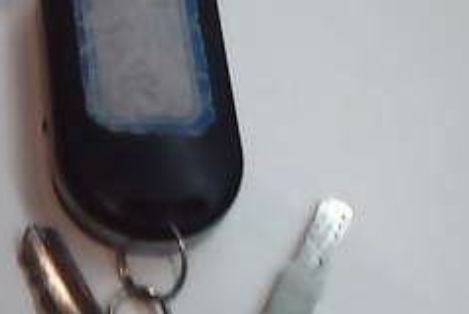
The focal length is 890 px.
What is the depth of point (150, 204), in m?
0.159
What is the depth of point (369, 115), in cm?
20.4
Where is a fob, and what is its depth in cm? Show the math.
Location: (140, 111)
Edges: (49, 90), (227, 68)
Span in the image = sqrt((227 - 49)**2 + (90 - 68)**2) = 179 px
True span ~ 3.4 cm
Depth = focal length * true span / span in the image = 890 * 3.4 / 179 = 16.9 cm
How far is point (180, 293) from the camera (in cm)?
16.7
